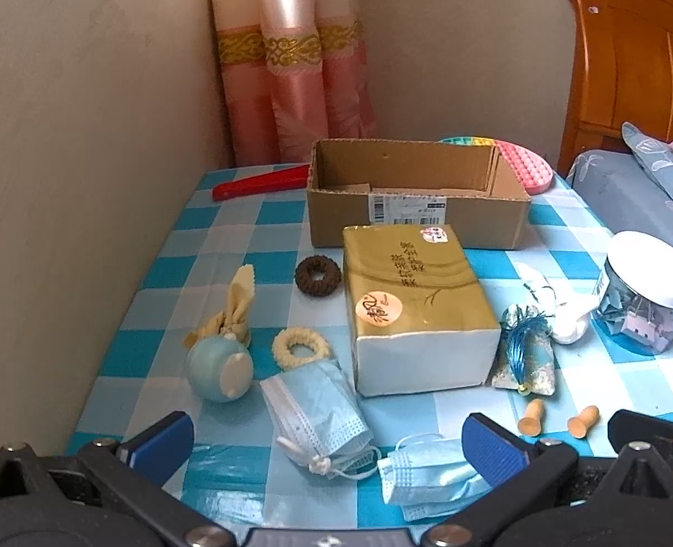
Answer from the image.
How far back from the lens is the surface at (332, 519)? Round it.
21 cm

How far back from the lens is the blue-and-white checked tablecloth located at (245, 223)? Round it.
48 cm

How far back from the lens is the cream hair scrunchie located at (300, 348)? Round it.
32 cm

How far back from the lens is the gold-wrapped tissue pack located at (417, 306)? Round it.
26 cm

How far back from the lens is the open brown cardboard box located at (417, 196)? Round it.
38 cm

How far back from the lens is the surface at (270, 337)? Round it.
33 cm

